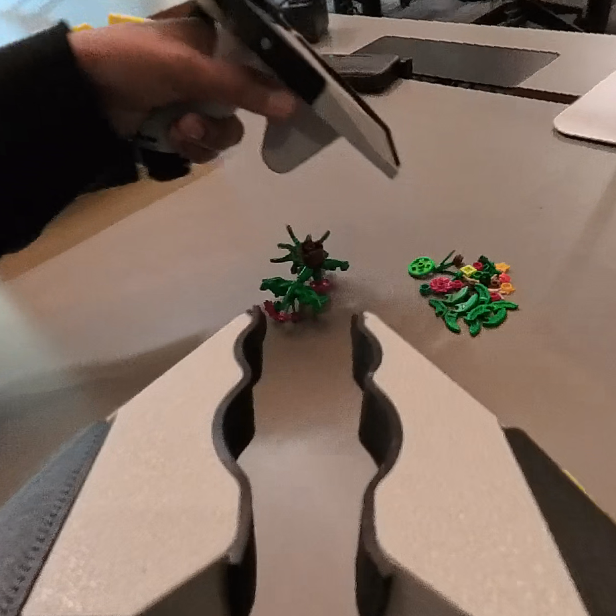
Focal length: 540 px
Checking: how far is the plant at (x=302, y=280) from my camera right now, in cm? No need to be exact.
36
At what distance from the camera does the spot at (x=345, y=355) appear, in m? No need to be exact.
0.34
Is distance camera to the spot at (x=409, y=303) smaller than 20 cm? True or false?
False.
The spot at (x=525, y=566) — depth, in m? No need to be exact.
0.07
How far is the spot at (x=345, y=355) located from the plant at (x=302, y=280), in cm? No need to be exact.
6
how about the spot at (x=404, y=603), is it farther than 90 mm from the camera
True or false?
False.
